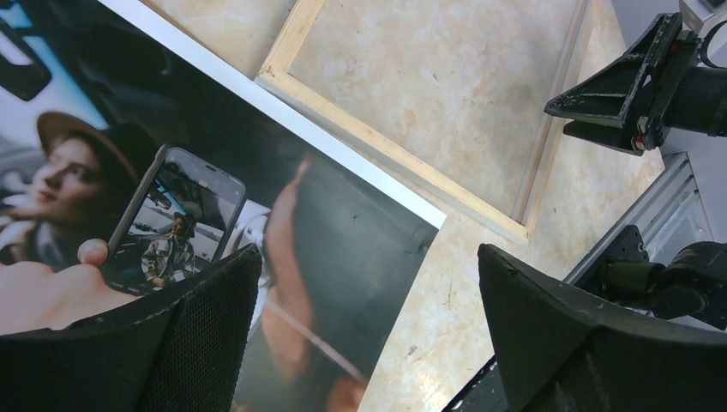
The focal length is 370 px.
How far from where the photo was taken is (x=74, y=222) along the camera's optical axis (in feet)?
0.797

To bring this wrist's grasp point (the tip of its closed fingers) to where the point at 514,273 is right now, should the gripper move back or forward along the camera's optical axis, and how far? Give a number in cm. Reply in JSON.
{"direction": "back", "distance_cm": 3.6}

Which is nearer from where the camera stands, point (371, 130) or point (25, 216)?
point (25, 216)

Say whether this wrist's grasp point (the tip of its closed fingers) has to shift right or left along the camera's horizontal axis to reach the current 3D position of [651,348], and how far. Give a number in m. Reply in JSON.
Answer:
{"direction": "right", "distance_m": 0.046}

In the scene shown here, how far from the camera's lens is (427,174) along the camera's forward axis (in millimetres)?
381

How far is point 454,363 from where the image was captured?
39.1 centimetres

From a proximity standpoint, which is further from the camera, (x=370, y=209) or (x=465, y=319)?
(x=465, y=319)

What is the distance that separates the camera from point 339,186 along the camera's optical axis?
0.332m

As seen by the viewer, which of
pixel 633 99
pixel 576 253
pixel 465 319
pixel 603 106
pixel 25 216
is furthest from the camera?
pixel 576 253

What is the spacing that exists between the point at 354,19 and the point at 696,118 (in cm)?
32.4

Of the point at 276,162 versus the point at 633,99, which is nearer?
the point at 276,162

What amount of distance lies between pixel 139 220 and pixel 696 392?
295mm

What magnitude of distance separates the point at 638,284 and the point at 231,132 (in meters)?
0.493

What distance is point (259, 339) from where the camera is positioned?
29.6cm

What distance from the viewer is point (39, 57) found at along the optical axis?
0.236 meters

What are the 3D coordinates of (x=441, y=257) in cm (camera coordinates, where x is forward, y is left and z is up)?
(38.7, -7.4, -5.3)

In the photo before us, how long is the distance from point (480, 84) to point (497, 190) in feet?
0.403

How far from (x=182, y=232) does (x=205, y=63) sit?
5.11 inches

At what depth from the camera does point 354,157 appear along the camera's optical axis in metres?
0.338

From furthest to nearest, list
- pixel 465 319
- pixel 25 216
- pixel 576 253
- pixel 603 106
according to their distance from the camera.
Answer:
pixel 576 253 → pixel 465 319 → pixel 603 106 → pixel 25 216

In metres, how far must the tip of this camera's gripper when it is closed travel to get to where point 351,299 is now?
0.196

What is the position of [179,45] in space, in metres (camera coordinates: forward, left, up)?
(0.274, 0.142, 0.119)

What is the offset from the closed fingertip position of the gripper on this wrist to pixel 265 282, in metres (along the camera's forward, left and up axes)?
(0.150, 0.084, -0.043)

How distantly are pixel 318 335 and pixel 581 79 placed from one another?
0.481m

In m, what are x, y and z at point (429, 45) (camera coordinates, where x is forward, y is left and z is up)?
(0.388, -0.063, 0.168)

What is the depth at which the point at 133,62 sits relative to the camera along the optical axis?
0.260m

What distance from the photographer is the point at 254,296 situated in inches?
5.47
